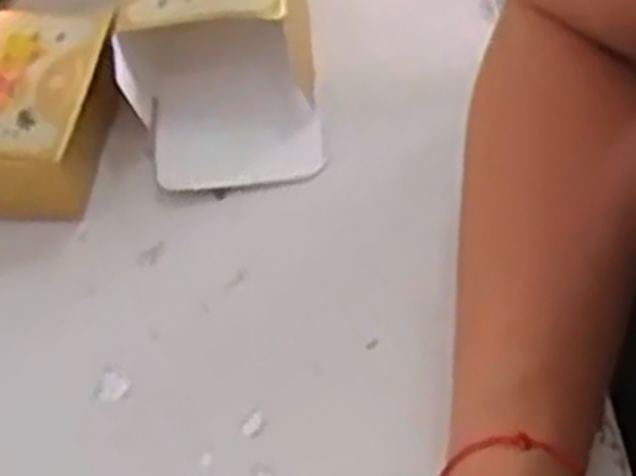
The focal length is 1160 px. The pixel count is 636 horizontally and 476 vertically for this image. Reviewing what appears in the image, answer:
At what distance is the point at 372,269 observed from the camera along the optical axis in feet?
1.462

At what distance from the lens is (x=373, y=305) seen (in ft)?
1.431

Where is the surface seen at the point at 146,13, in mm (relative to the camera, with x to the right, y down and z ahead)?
(-71, -94, 487)

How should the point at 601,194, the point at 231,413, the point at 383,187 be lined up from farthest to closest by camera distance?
the point at 383,187 → the point at 231,413 → the point at 601,194

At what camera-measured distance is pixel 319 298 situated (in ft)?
1.455

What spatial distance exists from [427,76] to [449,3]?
0.048 m

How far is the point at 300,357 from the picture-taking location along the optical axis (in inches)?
16.99

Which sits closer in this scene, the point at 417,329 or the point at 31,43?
the point at 417,329

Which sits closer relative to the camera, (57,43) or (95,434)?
(95,434)

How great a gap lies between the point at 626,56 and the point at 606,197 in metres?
0.058

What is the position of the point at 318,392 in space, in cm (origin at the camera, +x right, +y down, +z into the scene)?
(0.0, 5.6, 42.3)

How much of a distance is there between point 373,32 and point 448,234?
12.4 centimetres

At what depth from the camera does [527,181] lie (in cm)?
38.7

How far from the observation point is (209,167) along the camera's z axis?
0.486 metres

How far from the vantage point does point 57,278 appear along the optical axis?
474mm

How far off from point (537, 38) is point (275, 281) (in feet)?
0.452

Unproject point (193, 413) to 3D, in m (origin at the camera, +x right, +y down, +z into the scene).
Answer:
(-0.044, 0.063, 0.422)

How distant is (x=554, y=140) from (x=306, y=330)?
11.9cm

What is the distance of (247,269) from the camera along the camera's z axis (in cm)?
45.9

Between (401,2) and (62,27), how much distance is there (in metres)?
0.153

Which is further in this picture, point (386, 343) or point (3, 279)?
point (3, 279)

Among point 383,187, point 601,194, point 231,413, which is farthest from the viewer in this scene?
point 383,187

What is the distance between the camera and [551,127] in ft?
1.277
